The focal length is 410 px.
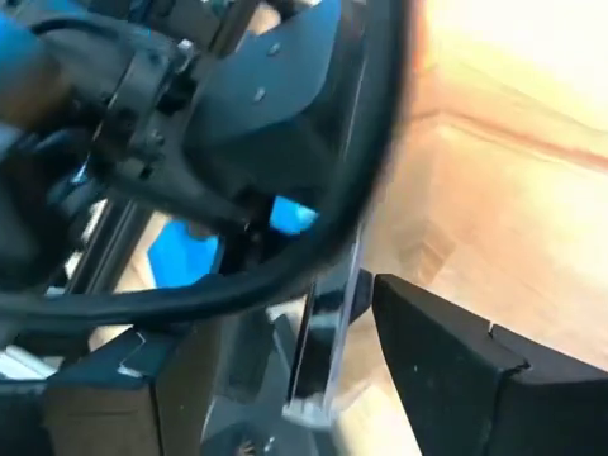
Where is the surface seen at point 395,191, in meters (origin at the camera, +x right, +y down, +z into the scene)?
(0.052, -0.021, 0.243)

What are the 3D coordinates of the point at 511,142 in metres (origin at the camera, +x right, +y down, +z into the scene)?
(0.100, -0.042, 0.209)

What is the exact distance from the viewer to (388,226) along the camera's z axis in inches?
9.48

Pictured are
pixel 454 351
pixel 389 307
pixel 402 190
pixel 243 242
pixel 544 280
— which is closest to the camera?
pixel 454 351

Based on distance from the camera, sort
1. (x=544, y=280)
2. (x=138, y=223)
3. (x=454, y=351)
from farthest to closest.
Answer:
(x=138, y=223) > (x=544, y=280) > (x=454, y=351)

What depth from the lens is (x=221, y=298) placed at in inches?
3.31

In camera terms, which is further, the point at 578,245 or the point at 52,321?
the point at 578,245

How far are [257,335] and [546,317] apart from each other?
0.123 metres

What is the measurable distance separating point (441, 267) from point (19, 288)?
0.188 metres

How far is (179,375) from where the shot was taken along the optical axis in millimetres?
67

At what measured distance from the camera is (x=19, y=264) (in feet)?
0.250

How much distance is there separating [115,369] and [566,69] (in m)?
0.227

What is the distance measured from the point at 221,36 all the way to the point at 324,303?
1.081 feet

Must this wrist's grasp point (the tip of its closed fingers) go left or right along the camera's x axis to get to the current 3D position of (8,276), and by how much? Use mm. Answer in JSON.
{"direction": "left", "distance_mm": 59}

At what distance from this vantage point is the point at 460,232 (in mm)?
214

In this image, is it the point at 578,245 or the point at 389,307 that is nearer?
the point at 389,307

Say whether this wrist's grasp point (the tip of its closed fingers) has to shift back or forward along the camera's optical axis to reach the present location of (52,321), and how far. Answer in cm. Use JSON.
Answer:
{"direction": "back", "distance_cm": 3.1}

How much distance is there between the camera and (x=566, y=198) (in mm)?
188

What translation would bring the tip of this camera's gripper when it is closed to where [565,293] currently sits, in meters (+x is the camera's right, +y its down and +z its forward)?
(0.108, 0.008, 0.071)

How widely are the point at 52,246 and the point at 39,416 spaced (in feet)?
0.206

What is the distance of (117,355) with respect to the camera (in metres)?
0.062

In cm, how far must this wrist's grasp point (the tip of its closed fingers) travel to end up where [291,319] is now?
6.3

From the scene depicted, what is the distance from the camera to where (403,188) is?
24.1cm

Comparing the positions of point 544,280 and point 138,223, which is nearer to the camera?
point 544,280

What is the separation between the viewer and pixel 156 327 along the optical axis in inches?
2.86

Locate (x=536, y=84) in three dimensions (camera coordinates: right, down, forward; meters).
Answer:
(0.111, -0.069, 0.208)

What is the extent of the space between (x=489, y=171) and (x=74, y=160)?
187 millimetres
